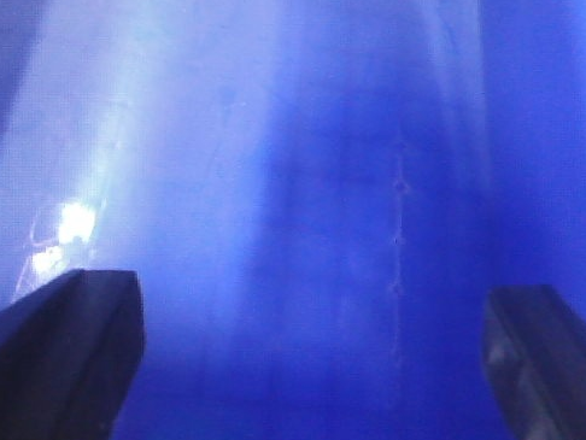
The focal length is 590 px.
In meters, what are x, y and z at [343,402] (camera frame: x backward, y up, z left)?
(-0.293, -0.087, -0.024)

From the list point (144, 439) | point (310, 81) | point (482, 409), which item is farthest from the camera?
point (310, 81)

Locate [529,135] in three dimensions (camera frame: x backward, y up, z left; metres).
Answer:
(-0.316, 0.045, -0.127)

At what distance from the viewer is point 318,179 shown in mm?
332

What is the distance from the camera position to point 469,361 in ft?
1.011

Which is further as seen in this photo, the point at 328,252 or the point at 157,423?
the point at 328,252

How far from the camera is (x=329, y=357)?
0.980 ft

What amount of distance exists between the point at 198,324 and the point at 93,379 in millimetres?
208

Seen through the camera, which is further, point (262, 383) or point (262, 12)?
point (262, 12)

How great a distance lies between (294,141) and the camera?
13.33 inches

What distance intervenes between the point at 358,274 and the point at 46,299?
23.1 centimetres

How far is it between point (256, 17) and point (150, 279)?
0.177m

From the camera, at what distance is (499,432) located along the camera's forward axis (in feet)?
0.976

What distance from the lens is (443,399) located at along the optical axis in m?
0.300

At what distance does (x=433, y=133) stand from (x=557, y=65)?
81 millimetres

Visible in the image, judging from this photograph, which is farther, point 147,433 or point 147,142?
point 147,142

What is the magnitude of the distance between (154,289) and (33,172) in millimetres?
88

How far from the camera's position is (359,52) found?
37.0cm

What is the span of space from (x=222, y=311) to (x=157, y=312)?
3.1 cm

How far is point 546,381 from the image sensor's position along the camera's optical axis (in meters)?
0.083

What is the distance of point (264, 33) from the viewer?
14.30 inches

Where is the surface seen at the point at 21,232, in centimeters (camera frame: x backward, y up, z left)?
(-29.6, -0.6, 13.2)

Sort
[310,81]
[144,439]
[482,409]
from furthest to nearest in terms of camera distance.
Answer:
[310,81] → [482,409] → [144,439]
